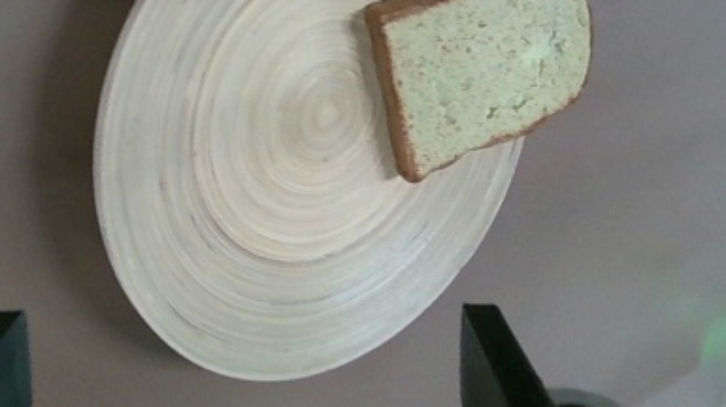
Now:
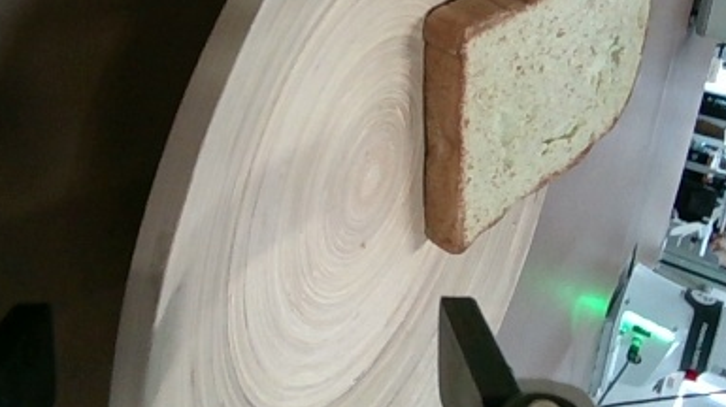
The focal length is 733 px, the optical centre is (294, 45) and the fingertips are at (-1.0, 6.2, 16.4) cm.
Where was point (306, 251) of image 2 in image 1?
[267, 149]
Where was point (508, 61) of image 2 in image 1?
[430, 41]
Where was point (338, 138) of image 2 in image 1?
[287, 80]
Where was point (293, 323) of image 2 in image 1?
[259, 193]
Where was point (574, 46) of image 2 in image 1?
[501, 35]
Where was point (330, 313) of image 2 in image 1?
[296, 199]
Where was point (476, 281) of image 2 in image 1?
[450, 215]
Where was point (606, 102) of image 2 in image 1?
[555, 84]
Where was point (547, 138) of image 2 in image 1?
[491, 105]
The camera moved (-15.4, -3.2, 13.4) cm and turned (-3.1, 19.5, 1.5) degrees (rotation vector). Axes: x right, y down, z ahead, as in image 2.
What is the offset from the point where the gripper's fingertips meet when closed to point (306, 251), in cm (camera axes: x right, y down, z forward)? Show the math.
Same point in image 1: (267, 149)
Lens distortion: small
Corrected for the turn = (267, 149) rotated by (3.1, -19.5, -1.5) degrees = (7, 119)
Shift in x = 7 - 306 = -299 px
Pixels from centre = 7 - 294 = -287 px
Depth = (focal length * move right - pixels from centre * move ahead) / shift = (733 * (-15.4) - (-287) * 13.4) / (-299) = (-11288.2 - (-3845.8)) / (-299) = -7442.4 / (-299) = 24.9 cm
Right of the camera = (x - centre x) * depth / focal length = (306 - 294) * 24.9 / 733 = 0.4 cm
Down from the camera = (y - centre y) * depth / focal length = (251 - 45) * 24.9 / 733 = 7.0 cm
From the fingertips = (right, down, depth) - fingertips = (0.4, 7.0, 24.9) - (-1.0, 6.2, 16.4) = (1.4, 0.8, 8.5) cm
Is that point where the fingertips would close? no
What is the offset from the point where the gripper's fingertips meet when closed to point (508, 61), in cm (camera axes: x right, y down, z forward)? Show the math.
Same point in image 1: (430, 41)
Lens distortion: small
Corrected for the turn = (430, 41) rotated by (3.1, -19.5, -1.5) degrees = (177, 1)
Shift in x = 177 - 508 = -331 px
Pixels from centre = 177 - 294 = -117 px
Depth = (focal length * move right - pixels from centre * move ahead) / shift = (733 * (-15.4) - (-117) * 13.4) / (-331) = (-11288.2 - (-1567.8)) / (-331) = -9720.4 / (-331) = 29.4 cm
Right of the camera = (x - centre x) * depth / focal length = (508 - 294) * 29.4 / 733 = 8.6 cm
Down from the camera = (y - centre y) * depth / focal length = (61 - 45) * 29.4 / 733 = 0.6 cm
From the fingertips = (right, down, depth) - fingertips = (8.6, 0.6, 29.4) - (-1.0, 6.2, 16.4) = (9.6, -5.6, 13.0) cm
Is that point where the fingertips would close? no
